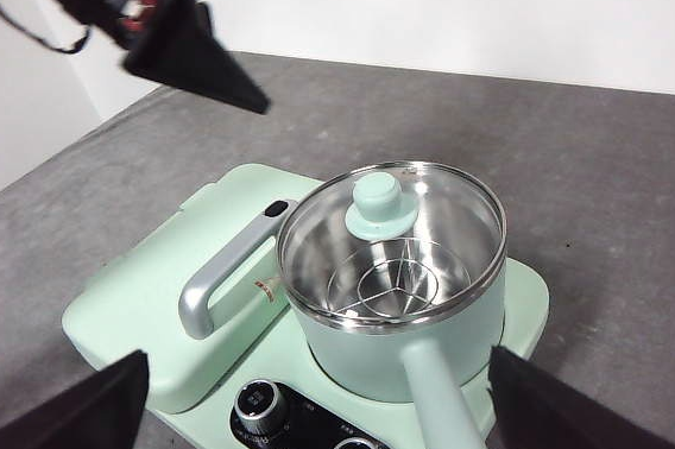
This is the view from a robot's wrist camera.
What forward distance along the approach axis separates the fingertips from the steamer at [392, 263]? 9.8 in.
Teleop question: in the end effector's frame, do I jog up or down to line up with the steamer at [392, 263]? You'd move down.
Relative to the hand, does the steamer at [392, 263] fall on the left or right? For the steamer at [392, 263], it's right.
